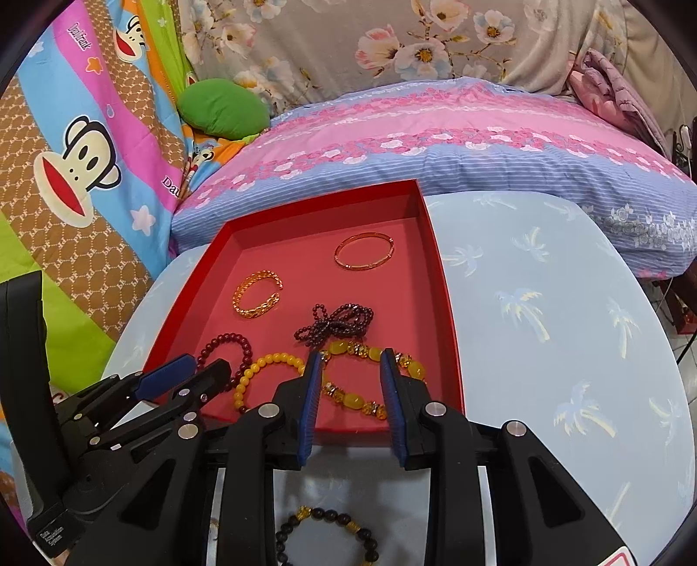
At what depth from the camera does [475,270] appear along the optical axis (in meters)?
0.217

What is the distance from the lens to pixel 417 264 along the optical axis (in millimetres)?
241

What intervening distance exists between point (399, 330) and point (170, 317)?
208 mm

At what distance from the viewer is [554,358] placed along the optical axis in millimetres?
145

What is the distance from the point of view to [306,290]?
25.8cm

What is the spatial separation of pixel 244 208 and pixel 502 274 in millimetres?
381

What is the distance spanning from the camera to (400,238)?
0.892 ft

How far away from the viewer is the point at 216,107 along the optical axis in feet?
2.074

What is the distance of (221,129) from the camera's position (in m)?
0.671

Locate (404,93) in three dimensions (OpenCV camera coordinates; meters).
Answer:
(0.188, -0.690, 0.733)

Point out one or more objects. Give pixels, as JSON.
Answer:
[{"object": "black bead bracelet", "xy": [327, 535]}, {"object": "amber bracelet", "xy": [370, 379]}]

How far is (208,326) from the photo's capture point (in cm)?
26.0

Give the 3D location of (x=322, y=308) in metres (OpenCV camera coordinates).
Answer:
(-0.024, 0.013, 0.233)

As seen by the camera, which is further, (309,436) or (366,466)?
(366,466)

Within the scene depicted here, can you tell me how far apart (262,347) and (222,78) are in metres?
1.100

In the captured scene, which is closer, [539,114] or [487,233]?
[487,233]

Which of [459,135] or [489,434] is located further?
[459,135]

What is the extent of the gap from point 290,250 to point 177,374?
192 mm
